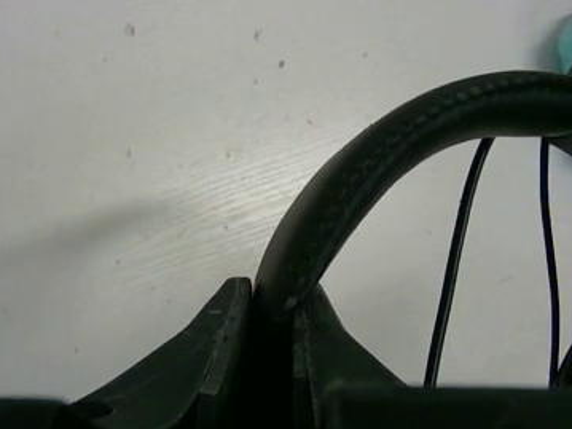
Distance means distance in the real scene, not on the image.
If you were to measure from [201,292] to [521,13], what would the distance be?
14.46 inches

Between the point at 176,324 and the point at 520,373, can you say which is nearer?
the point at 176,324

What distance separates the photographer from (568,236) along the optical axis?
0.54 m

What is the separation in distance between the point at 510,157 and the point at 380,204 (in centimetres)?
13.3

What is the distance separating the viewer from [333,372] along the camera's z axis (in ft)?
0.29

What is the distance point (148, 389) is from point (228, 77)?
0.38 meters

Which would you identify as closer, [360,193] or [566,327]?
[360,193]

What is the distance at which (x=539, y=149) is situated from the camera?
0.54 meters

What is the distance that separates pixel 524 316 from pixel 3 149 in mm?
417

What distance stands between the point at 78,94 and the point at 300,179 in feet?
0.53

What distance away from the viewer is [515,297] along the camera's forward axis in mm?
515

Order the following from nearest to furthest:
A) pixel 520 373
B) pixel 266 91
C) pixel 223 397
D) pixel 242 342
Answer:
pixel 223 397
pixel 242 342
pixel 266 91
pixel 520 373

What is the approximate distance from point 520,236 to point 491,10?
0.19 metres

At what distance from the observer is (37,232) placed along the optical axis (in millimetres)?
392

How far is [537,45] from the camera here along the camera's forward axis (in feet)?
1.78

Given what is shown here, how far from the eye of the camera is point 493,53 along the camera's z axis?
1.726 feet

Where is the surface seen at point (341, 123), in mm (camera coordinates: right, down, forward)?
(42, -68, 471)

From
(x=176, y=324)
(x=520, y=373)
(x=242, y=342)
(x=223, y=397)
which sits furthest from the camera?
(x=520, y=373)

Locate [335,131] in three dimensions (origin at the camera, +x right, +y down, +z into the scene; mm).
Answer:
(37, -62, 469)

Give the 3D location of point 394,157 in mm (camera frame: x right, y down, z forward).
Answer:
(22, -12, 129)

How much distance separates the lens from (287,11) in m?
0.46

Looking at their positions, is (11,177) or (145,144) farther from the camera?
(145,144)

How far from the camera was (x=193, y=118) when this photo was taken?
432 millimetres
